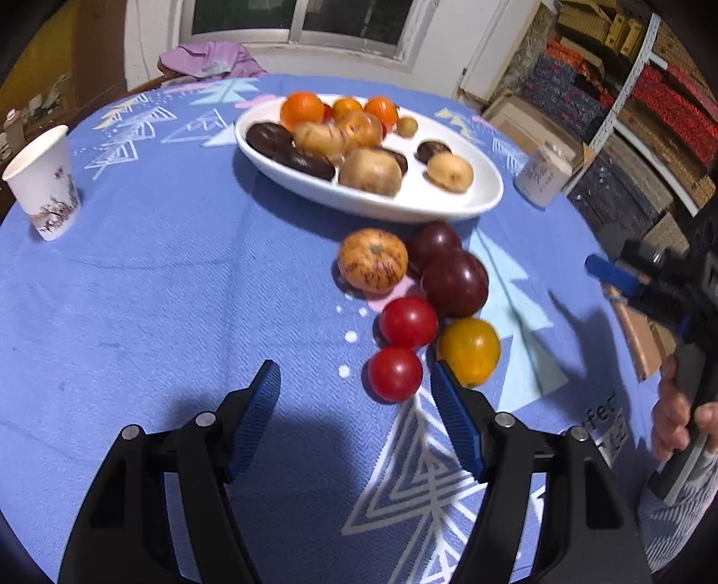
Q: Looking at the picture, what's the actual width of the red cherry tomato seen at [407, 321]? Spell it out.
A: three centimetres
